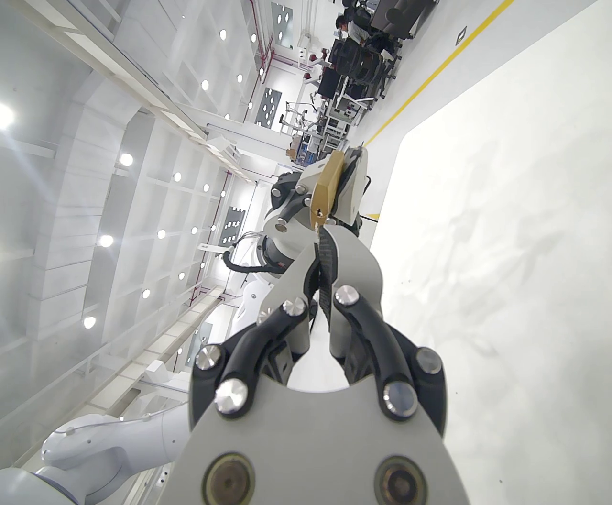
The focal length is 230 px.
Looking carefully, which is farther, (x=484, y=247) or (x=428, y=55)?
(x=428, y=55)

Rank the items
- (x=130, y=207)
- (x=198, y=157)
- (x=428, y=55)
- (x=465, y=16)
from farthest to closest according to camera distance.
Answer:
(x=198, y=157) > (x=130, y=207) > (x=428, y=55) > (x=465, y=16)

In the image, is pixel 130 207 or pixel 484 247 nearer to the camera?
pixel 484 247

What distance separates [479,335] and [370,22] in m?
4.415

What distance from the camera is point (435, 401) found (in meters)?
0.058

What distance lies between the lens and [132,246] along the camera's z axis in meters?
4.291

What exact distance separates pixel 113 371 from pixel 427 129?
251.74 inches

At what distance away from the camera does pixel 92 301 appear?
3754 millimetres

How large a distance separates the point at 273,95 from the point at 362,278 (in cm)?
767.9

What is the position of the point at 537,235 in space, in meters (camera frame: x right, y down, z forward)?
(0.217, -0.002, 0.206)

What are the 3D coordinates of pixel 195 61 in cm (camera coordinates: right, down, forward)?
(-230.6, -359.1, 447.8)

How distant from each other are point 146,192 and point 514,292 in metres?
5.384

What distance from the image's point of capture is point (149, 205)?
14.704ft

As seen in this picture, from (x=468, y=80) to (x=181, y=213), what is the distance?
588.2cm

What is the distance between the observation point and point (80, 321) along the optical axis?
350.9cm

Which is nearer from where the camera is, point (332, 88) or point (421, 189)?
point (421, 189)

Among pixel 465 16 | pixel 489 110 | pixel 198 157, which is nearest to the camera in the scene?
pixel 489 110

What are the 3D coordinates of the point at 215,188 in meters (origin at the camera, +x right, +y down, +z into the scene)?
(-2.712, -1.450, 6.655)

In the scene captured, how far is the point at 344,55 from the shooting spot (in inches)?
141.03

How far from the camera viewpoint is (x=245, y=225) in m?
6.836

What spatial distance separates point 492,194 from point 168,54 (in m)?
5.472

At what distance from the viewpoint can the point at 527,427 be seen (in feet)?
0.533

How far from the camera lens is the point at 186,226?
6013mm
